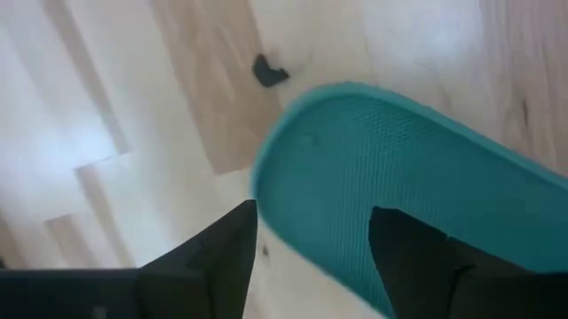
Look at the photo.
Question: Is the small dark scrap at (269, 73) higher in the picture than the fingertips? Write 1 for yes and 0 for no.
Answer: 1.

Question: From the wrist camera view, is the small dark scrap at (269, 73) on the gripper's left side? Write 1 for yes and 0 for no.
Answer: 1

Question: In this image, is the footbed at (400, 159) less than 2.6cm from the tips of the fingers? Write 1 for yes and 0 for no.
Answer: 0

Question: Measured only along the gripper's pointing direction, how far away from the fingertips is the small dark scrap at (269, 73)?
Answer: 4.3cm.

